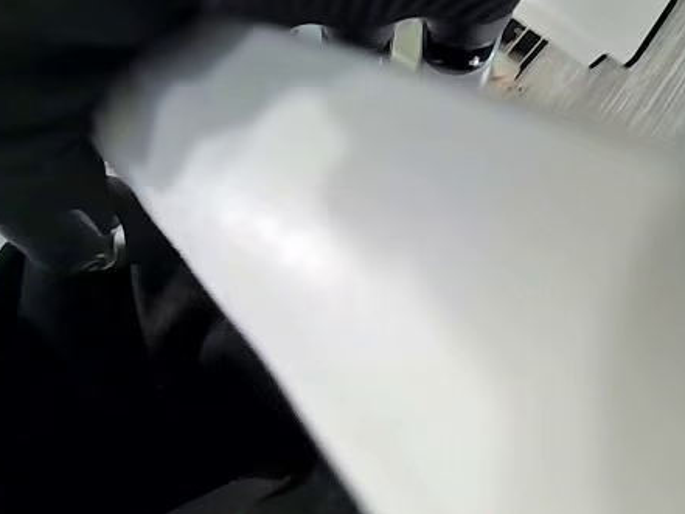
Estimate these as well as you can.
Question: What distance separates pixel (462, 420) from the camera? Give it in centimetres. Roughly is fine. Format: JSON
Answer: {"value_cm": 6}

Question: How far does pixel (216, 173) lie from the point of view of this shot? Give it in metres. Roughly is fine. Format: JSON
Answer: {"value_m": 0.08}

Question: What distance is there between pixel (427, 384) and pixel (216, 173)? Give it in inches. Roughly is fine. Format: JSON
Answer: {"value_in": 2}

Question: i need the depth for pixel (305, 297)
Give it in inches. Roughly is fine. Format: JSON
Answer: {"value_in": 3}

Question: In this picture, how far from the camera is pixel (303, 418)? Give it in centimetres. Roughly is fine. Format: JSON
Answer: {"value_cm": 8}

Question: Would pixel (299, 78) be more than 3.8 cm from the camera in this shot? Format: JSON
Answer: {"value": true}

